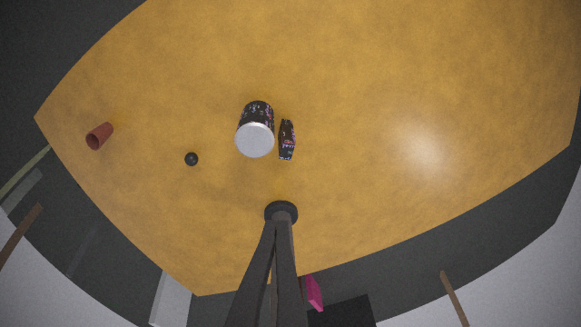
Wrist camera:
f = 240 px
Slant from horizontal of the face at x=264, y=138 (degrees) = 0 degrees
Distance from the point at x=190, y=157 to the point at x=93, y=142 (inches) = 9.8 in
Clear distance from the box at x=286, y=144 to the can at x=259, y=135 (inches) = 0.6 in
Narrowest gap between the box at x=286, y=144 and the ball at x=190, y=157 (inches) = 7.3 in
